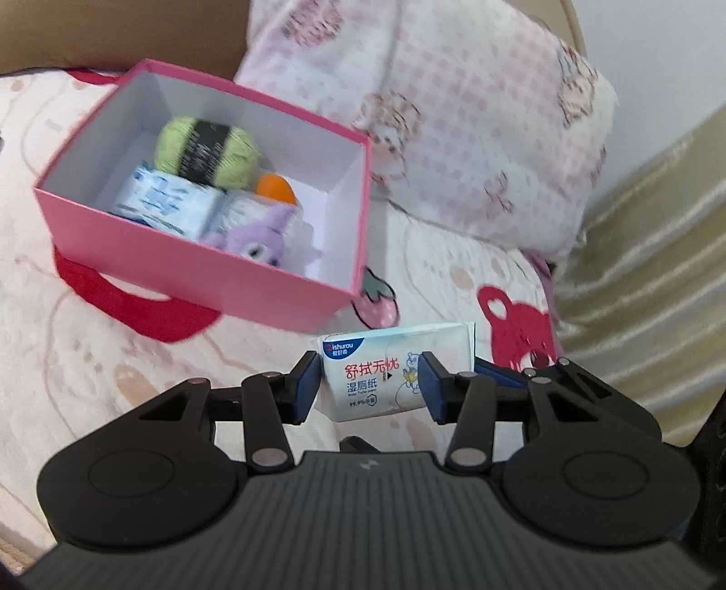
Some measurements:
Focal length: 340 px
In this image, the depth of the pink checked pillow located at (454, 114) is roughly seventeen inches.
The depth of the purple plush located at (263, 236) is twelve inches.
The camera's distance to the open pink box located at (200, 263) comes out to nine inches.
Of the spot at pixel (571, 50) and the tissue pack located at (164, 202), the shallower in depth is the tissue pack located at (164, 202).
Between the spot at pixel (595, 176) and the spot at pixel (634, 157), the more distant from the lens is the spot at pixel (634, 157).
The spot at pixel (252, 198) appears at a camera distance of fourteen inches.
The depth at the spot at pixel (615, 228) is twenty-nine inches.
